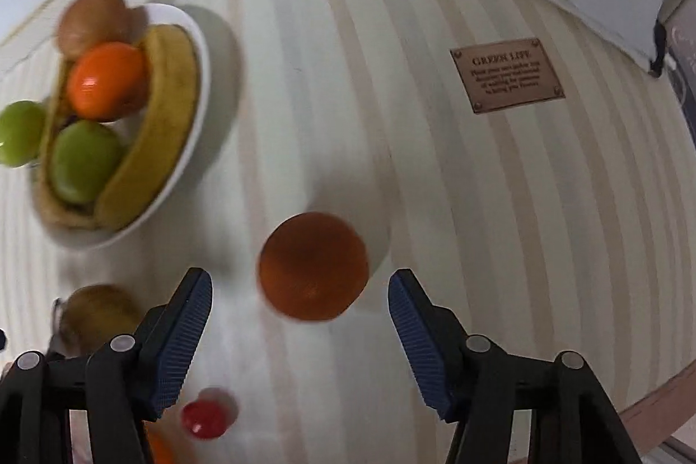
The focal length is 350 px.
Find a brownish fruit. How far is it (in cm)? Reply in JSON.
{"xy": [312, 264], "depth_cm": 15.0}
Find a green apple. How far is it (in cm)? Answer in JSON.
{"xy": [88, 152], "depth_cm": 20.0}
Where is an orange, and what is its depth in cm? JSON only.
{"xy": [110, 79], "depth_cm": 20.3}
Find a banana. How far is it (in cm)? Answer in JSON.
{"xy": [147, 165], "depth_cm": 20.1}
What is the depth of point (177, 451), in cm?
19.1
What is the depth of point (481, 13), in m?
0.20
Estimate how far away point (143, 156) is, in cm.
20.0
